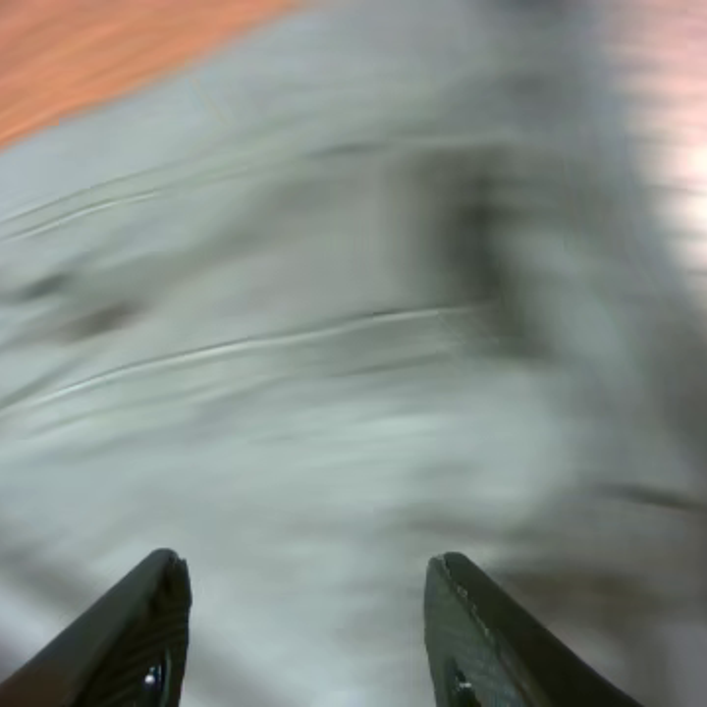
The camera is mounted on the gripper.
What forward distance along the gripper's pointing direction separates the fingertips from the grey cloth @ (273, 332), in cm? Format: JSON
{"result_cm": 10.7}
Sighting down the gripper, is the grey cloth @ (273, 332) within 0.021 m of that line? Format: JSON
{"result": true}
